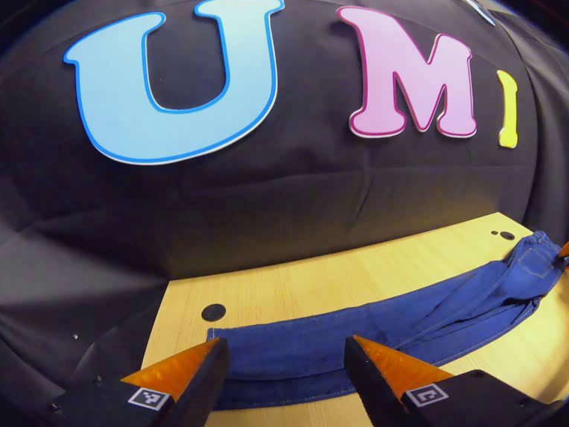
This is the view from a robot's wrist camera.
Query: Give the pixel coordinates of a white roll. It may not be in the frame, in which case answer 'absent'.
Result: absent
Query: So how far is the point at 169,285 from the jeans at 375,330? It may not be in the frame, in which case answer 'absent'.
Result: about 495 millimetres
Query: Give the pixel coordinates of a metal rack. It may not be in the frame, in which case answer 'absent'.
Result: absent
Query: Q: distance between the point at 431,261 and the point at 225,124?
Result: about 532 millimetres
